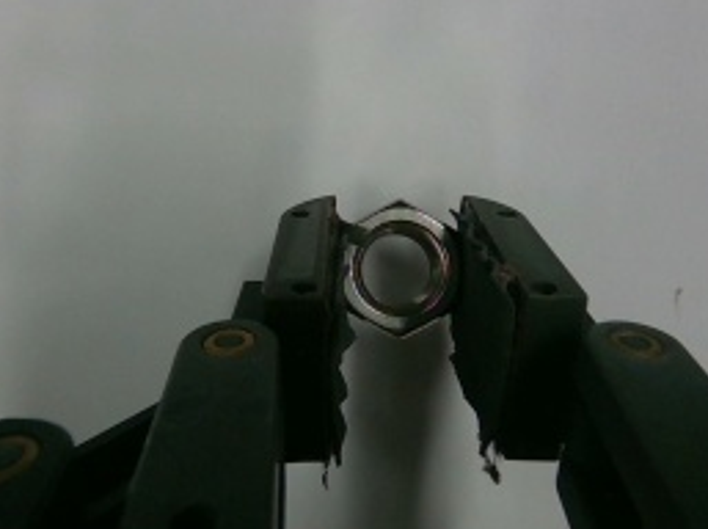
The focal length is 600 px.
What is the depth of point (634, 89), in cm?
12.2
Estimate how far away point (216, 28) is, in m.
0.12
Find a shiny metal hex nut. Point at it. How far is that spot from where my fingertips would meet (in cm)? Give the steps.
Where the fingertips would meet: pixel (392, 268), depth: about 11.4 cm
Shiny metal hex nut: pixel (400, 221), depth: about 9.6 cm
Ahead = object depth - fingertip depth = 9.6 - 11.4 = -1.8 cm
Right of the fingertips: about 0.0 cm
Down from the fingertips: about -0.9 cm
Straight-line distance = sqrt(ahead^2 + right^2 + down^2) = sqrt((-1.8)^2 + 0.0^2 + (-0.9)^2) = 2.0 cm
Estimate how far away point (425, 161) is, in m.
0.12
